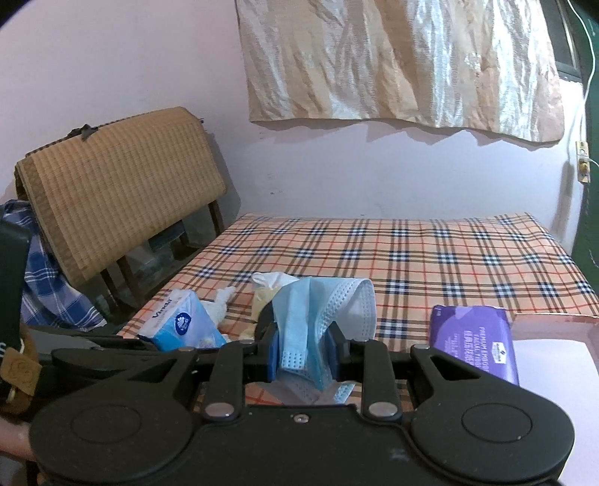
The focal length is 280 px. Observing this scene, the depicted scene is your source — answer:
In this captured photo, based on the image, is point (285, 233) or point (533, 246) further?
point (285, 233)

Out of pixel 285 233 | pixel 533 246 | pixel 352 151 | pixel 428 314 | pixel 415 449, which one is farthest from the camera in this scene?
pixel 352 151

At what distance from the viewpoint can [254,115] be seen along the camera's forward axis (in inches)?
41.80

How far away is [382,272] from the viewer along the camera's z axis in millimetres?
500

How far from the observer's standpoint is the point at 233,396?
61 mm

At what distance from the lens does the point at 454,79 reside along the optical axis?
2.380 ft

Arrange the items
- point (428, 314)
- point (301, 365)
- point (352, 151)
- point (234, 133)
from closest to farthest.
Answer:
point (301, 365)
point (428, 314)
point (352, 151)
point (234, 133)

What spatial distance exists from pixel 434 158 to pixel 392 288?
738mm

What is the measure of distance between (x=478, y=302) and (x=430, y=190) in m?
0.744

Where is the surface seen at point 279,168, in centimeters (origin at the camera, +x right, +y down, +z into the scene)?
(-9.7, -41.6, 119.3)

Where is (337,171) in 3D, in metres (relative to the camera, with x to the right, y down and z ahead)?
(0.150, -0.374, 1.108)

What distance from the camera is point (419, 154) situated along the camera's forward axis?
0.947m

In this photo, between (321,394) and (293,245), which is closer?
(321,394)

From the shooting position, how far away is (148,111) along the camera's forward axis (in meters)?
1.236

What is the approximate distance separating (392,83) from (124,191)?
100.3cm

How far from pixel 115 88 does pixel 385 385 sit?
197.2 cm

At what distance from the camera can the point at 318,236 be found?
0.658 meters

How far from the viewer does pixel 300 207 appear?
1255mm

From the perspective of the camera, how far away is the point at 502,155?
2.642 feet

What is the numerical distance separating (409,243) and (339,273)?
177 millimetres

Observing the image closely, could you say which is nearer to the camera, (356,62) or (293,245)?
(293,245)

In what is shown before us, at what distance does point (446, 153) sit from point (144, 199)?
1.113 metres

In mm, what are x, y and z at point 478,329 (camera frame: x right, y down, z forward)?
(188, 71, 248)
